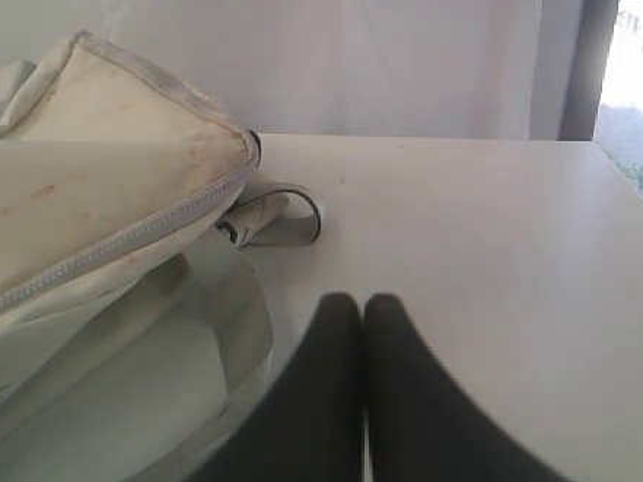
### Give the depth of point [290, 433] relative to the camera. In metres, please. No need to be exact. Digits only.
0.08

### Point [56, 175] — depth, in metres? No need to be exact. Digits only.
0.44

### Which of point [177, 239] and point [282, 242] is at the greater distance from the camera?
point [282, 242]

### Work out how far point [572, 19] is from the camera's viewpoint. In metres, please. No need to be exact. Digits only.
0.72

